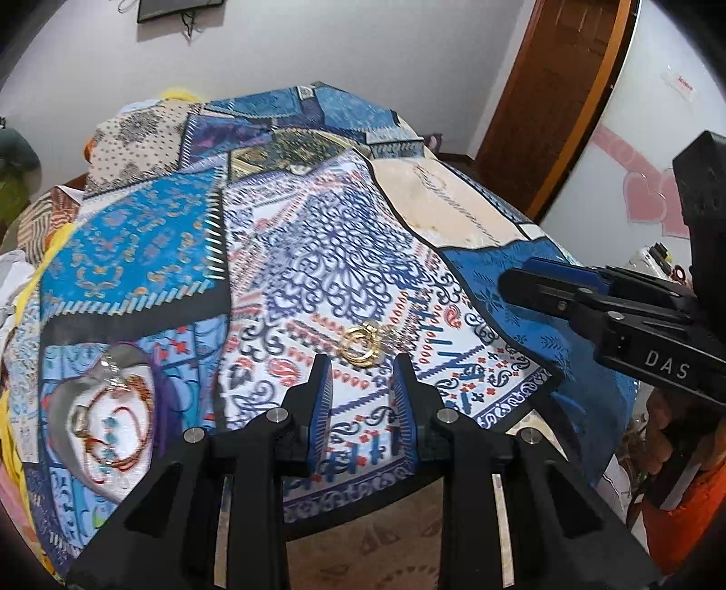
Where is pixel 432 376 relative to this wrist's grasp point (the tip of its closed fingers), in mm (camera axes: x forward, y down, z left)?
(11, 10, -37)

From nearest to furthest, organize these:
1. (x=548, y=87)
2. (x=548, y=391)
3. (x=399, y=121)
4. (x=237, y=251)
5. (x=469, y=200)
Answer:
1. (x=548, y=391)
2. (x=237, y=251)
3. (x=469, y=200)
4. (x=399, y=121)
5. (x=548, y=87)

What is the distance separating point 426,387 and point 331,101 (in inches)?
30.07

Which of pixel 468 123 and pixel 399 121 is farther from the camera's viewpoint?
pixel 468 123

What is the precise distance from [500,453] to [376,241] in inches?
6.68

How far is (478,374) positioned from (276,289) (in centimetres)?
12.6

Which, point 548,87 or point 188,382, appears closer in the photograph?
point 188,382

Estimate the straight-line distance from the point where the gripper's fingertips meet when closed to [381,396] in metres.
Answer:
0.019

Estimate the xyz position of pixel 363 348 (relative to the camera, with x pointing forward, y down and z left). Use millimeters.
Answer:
(150, 30, 0)

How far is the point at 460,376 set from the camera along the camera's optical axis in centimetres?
14.1

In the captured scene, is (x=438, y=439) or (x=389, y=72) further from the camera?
(x=389, y=72)

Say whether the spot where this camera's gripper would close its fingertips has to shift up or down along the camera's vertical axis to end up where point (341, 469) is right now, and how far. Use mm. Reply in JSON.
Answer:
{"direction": "down", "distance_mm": 40}

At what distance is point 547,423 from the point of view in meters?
0.107

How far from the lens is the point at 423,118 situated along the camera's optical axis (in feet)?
5.256

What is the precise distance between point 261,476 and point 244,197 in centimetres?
27.0

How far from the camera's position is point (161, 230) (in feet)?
0.697

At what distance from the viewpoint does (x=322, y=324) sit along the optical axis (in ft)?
0.502

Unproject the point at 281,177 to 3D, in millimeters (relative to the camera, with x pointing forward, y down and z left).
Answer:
(282, -128, 92)

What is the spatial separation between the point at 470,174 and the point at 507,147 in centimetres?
39.4

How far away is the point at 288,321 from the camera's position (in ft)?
0.487

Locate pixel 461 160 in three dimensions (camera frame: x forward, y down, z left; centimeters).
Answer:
(203.4, -109.4, -80.6)

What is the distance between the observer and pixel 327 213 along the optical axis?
20.5 centimetres

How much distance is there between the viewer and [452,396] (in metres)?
0.130

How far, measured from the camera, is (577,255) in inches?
36.83

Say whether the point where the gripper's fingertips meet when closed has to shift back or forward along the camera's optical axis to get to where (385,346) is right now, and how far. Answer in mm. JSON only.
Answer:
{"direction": "forward", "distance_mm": 23}

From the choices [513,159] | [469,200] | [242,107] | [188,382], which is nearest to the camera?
[188,382]

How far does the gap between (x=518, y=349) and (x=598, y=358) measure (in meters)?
0.080
